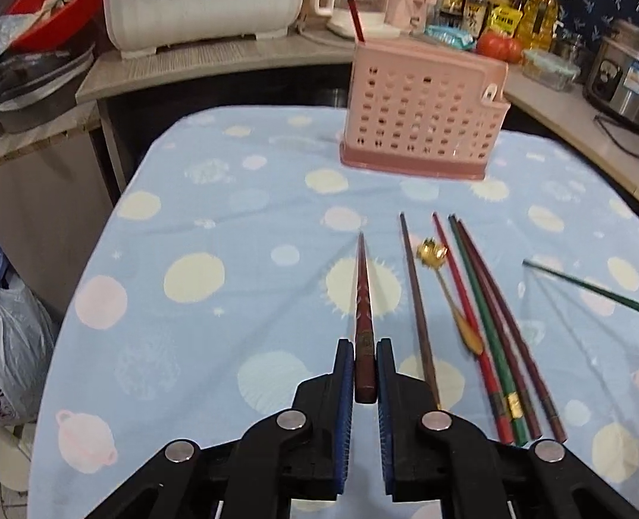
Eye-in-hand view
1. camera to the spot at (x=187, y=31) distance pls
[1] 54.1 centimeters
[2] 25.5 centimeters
[1]
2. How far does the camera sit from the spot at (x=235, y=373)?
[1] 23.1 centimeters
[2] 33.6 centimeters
[1]
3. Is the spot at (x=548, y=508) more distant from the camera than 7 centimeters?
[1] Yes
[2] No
[2]
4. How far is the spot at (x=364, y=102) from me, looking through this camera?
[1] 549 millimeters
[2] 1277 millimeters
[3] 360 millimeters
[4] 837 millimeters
[3]
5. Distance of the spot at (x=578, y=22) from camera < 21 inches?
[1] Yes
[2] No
[2]
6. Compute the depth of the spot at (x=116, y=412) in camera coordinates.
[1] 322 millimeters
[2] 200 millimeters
[2]
